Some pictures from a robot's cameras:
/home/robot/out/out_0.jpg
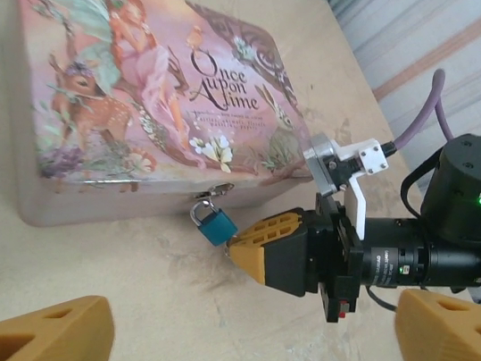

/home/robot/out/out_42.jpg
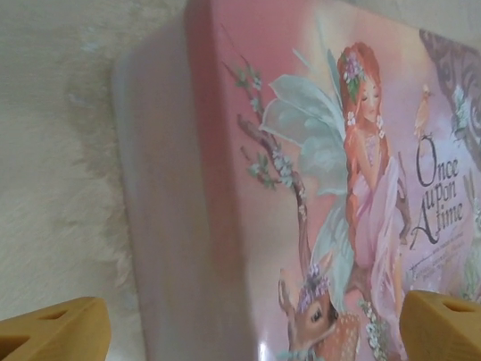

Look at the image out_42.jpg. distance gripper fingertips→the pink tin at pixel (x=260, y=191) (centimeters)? ~3.3 centimetres.
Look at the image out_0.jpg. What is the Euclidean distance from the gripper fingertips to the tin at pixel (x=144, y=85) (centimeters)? ~19.8 centimetres.
